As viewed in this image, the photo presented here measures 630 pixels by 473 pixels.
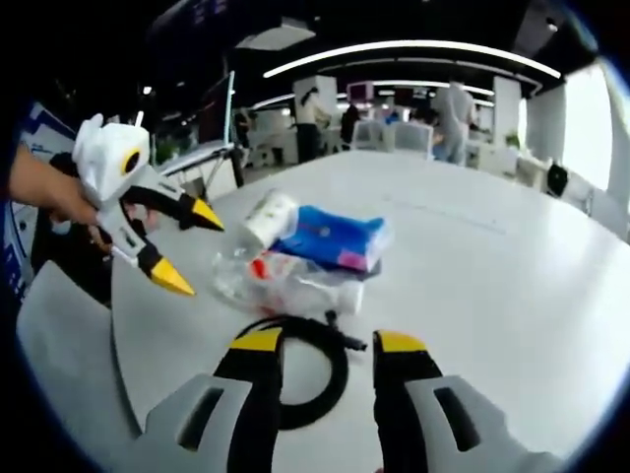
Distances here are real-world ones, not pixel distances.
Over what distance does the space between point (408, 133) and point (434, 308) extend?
2.183 m

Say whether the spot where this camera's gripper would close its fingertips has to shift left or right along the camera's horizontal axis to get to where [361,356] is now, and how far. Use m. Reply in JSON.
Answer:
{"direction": "right", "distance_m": 0.022}

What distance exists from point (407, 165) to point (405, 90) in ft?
9.473

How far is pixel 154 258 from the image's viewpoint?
148mm

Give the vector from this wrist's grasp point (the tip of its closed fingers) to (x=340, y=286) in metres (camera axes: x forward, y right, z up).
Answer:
(0.063, 0.003, 0.012)

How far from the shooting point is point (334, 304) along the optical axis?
0.610ft

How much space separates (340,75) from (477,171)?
5.471m

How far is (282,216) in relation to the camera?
0.957ft

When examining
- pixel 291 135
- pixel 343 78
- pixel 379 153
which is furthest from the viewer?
pixel 343 78

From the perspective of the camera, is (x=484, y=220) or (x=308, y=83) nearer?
(x=484, y=220)

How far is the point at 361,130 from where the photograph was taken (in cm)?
246.7

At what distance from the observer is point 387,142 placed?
86.62 inches

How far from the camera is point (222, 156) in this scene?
1.786ft

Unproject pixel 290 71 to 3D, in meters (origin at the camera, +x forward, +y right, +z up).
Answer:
(4.130, -0.893, 4.431)

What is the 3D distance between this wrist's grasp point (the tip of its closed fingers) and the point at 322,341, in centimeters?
5.9

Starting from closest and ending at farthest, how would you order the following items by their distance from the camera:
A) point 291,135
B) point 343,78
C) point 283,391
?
point 283,391
point 291,135
point 343,78

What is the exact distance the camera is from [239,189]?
60.9 centimetres

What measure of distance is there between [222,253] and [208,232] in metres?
0.110

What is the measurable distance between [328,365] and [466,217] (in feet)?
1.279

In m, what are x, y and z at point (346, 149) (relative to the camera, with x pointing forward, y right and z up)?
(2.736, 0.299, 1.269)

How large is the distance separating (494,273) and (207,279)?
0.417m

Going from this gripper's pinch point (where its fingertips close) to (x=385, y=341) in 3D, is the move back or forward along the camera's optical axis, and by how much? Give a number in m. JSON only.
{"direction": "back", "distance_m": 0.042}

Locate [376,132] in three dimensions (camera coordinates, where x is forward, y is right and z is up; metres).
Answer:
(2.515, 0.703, 1.455)

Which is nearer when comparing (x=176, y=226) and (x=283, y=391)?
(x=283, y=391)

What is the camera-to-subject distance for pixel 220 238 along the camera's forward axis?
36.0 cm

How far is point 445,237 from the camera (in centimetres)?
31.0

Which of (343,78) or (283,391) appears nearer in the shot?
(283,391)
